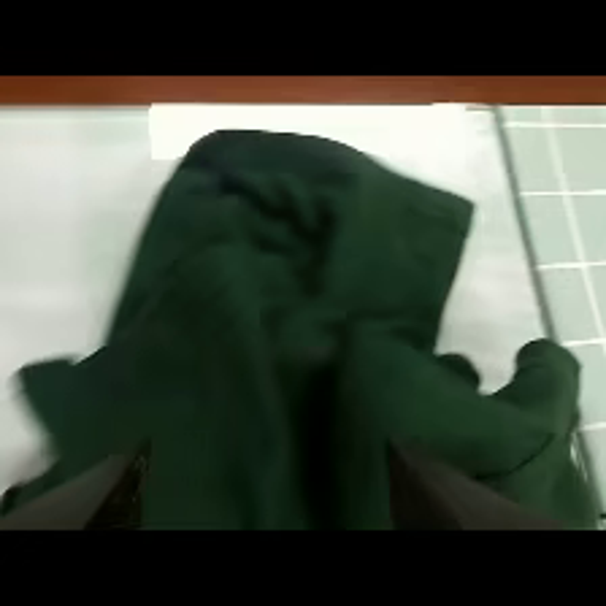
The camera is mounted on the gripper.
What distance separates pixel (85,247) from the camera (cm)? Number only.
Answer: 32.3
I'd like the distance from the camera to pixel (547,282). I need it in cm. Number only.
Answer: 38.3
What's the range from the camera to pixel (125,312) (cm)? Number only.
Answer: 30.8
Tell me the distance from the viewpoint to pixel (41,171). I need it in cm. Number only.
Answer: 32.9
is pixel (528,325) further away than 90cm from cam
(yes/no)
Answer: no
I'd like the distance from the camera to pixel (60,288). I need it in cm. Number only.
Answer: 31.4
